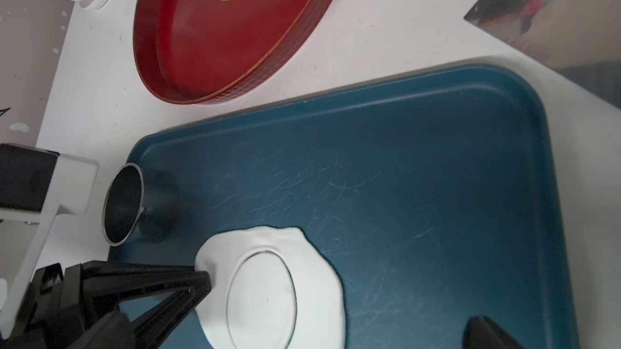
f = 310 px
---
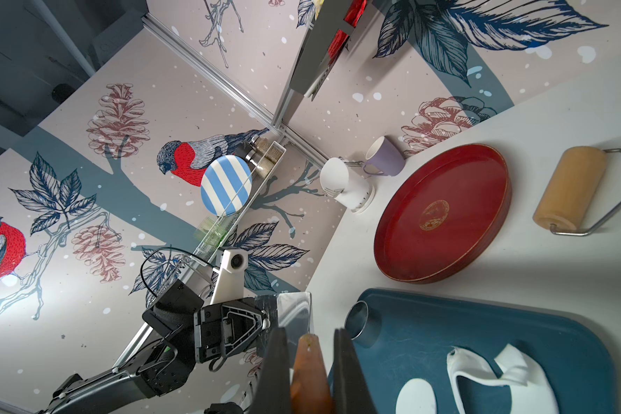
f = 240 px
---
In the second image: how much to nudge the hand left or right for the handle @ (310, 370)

Left 5 mm.

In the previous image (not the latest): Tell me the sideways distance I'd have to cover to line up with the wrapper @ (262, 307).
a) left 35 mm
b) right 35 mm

a

